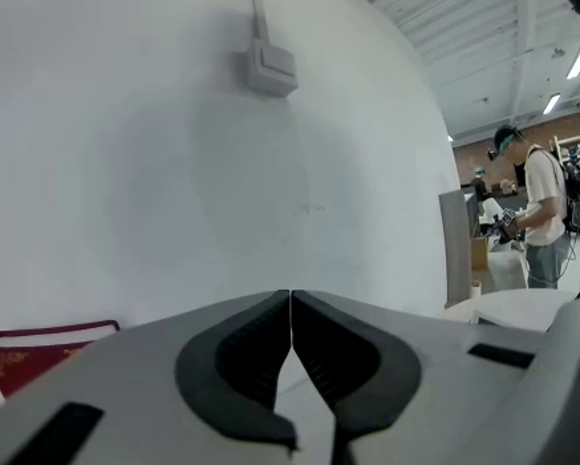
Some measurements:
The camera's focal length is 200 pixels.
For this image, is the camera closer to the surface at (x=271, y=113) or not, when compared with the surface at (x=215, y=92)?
no
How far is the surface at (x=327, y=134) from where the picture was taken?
Around 409 mm.
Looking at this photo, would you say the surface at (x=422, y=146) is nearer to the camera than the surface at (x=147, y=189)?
no
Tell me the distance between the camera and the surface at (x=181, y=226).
Maybe 230 mm.
